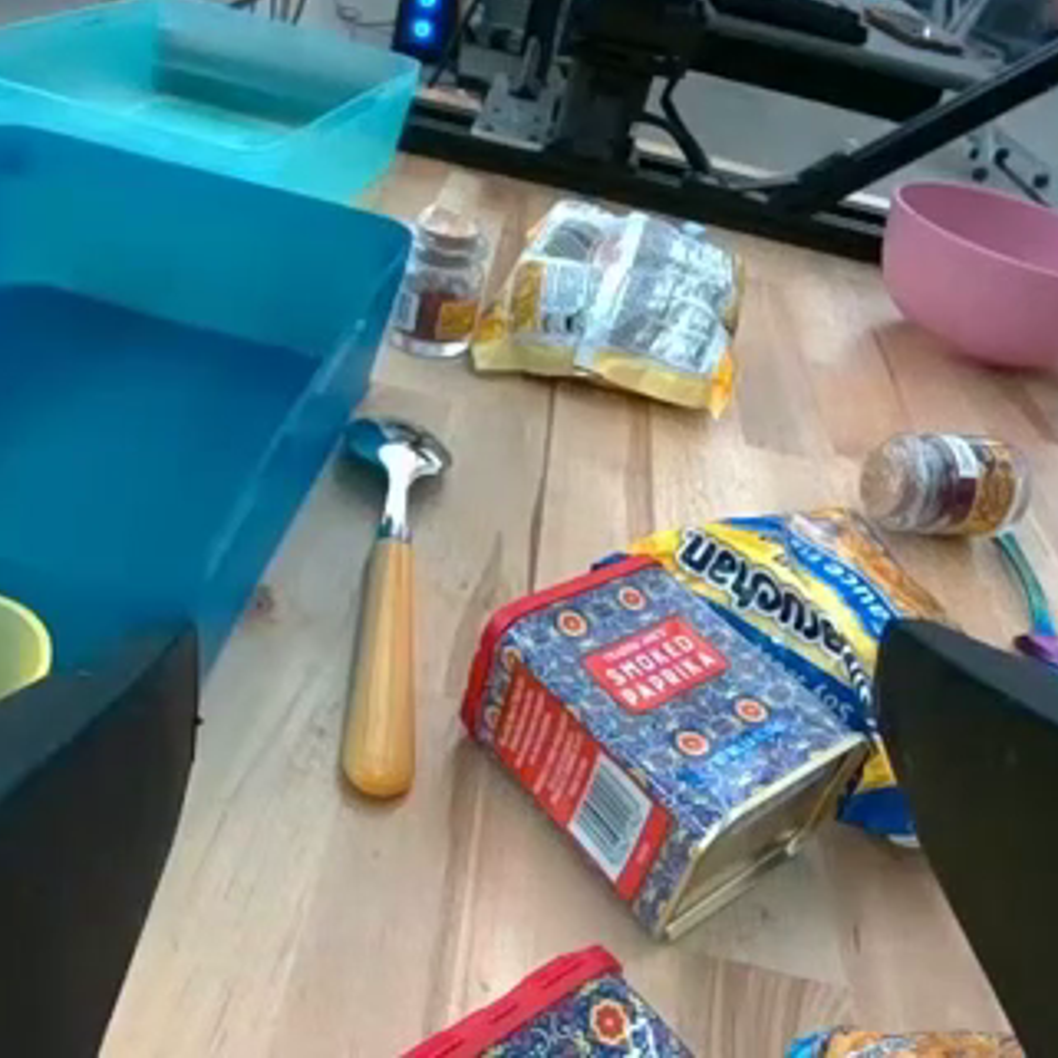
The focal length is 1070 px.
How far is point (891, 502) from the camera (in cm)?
43.0
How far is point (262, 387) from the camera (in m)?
0.435
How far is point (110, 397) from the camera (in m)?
0.407
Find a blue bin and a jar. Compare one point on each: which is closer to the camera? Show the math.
Blue bin: at (225, 90), depth ≈ 72.6 cm
Jar: at (944, 482), depth ≈ 42.0 cm
Compare the depths: 42.0 < 72.6
Closer to the camera: jar
